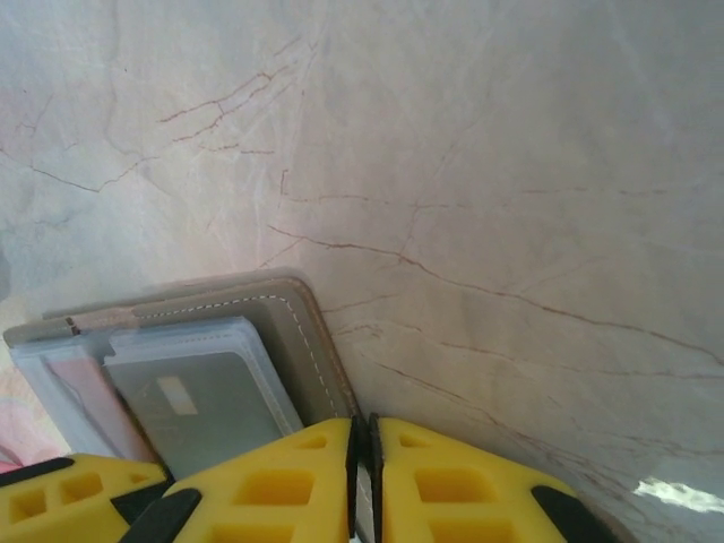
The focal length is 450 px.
The distance between the lens and the point at (522, 437) is 3.0 inches.
Depth-wise, of the point at (138, 199) and the point at (350, 295), the nearer is the point at (350, 295).
Taking depth into account, the point at (425, 451) and the point at (138, 199) are 3.3 inches apart.
As far as I can tell, the point at (179, 36) is 3.1 inches from the camera.
The direct distance between the point at (210, 88) and the point at (223, 301) works out to 1.8 inches.
Given the point at (425, 451) and the point at (223, 301), the farther one from the lens is the point at (223, 301).
The distance of the point at (350, 295) from the point at (179, 36) is about 2.2 inches.
